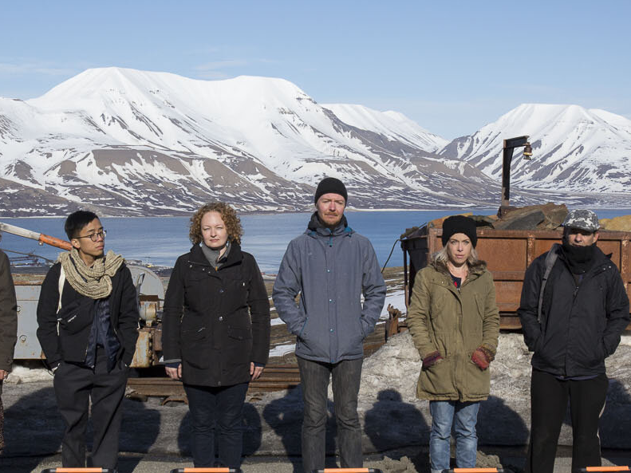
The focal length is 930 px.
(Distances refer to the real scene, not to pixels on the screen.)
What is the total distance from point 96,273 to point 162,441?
9.09 ft

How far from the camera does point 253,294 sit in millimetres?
5566

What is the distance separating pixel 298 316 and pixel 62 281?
1422 millimetres

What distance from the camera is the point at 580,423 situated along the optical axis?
18.1 ft

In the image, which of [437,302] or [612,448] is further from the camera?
[612,448]

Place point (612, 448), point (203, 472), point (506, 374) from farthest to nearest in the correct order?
1. point (506, 374)
2. point (612, 448)
3. point (203, 472)

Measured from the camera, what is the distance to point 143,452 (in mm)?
7432

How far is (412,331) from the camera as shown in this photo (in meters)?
5.60

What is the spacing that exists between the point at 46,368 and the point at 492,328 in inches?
269

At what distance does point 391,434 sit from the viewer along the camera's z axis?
8065 mm

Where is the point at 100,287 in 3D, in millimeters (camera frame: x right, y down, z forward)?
(-1263, 302, 5500)

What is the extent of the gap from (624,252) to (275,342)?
55.2 ft

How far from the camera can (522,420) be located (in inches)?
337

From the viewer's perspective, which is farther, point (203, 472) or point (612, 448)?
point (612, 448)

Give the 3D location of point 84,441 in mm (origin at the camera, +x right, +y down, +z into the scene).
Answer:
(-1398, 1241, 5626)

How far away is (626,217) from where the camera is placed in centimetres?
1335

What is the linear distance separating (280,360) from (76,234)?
380 inches

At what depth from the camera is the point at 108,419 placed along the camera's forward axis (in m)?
5.67

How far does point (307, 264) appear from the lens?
5.53 m

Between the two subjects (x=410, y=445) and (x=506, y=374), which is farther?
(x=506, y=374)

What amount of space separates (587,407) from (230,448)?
214 cm

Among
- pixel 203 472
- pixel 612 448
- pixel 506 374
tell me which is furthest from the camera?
pixel 506 374

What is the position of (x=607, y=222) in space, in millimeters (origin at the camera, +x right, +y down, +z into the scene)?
(4371, -212, 13896)
